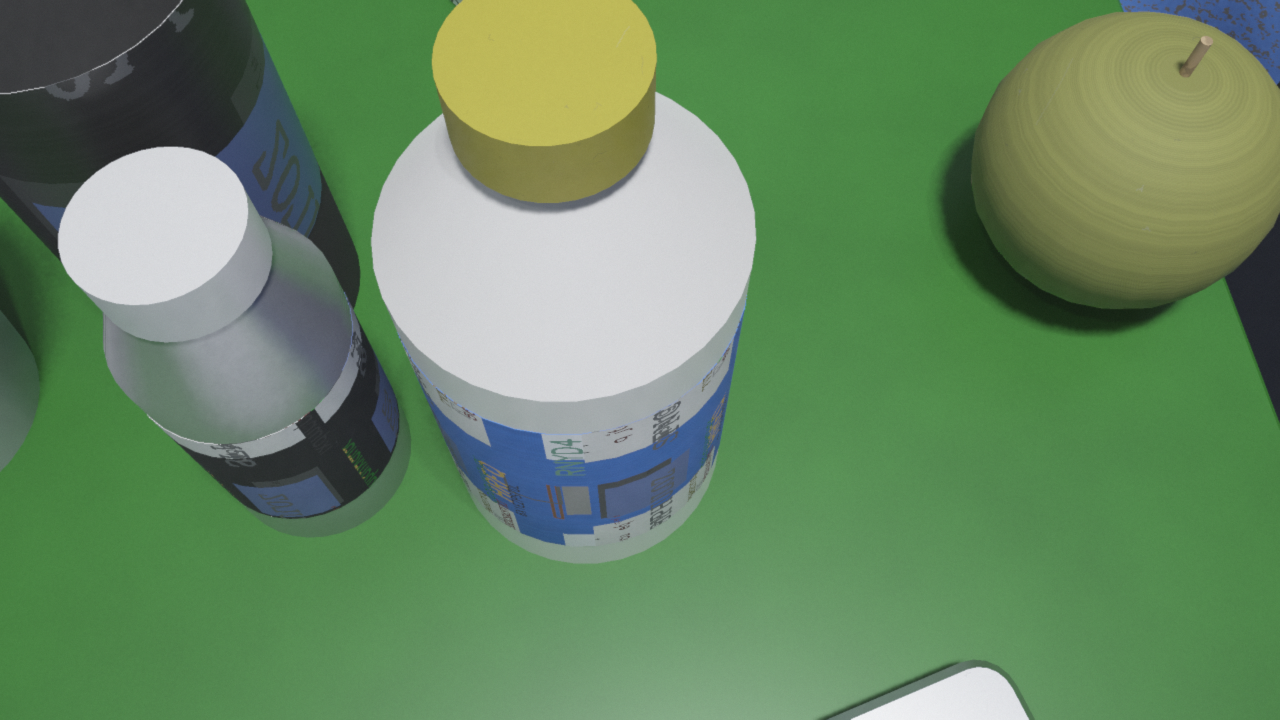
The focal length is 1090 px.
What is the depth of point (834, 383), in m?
0.277
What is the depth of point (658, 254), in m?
0.164
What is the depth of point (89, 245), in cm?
17.4
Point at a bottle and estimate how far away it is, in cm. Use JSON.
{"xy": [236, 341], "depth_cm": 18.6}
